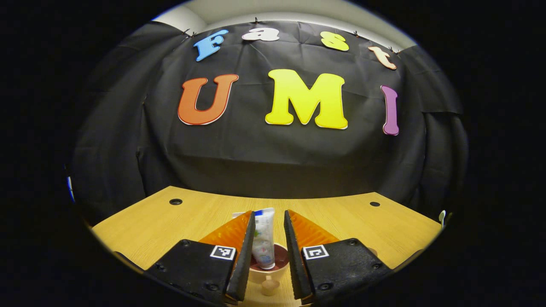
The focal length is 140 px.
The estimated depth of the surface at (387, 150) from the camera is 502 millimetres.
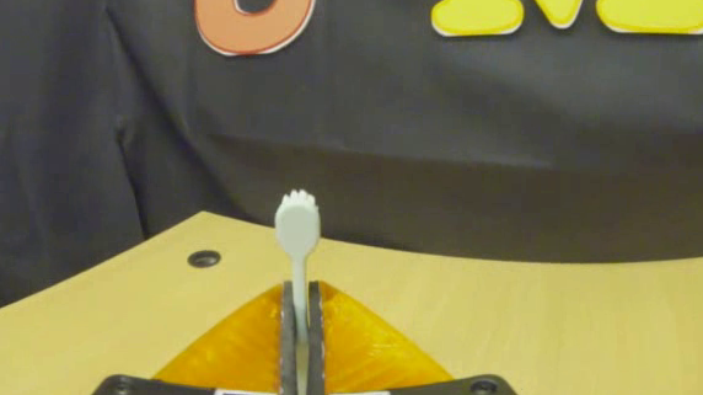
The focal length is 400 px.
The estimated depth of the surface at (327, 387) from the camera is 90 millimetres.
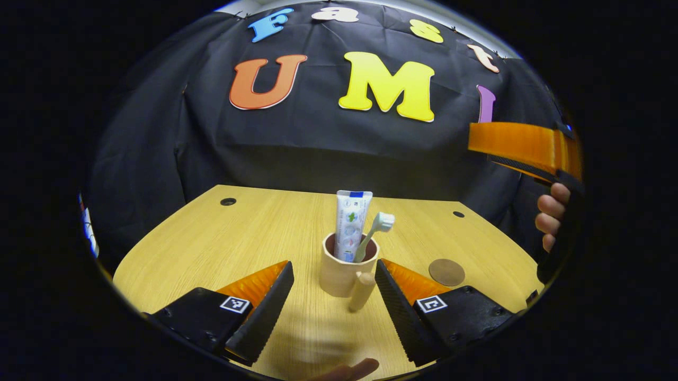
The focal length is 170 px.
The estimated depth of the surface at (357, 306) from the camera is 170 millimetres.
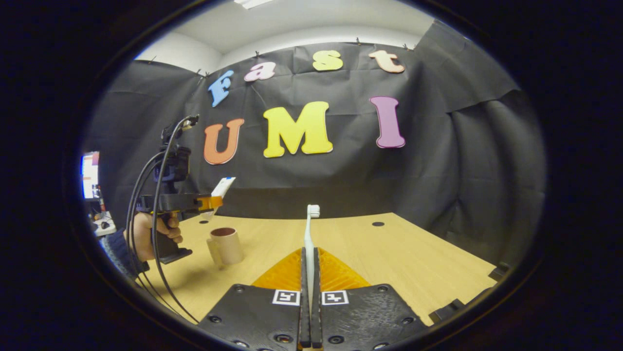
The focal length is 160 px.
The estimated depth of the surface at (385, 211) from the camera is 720 millimetres.
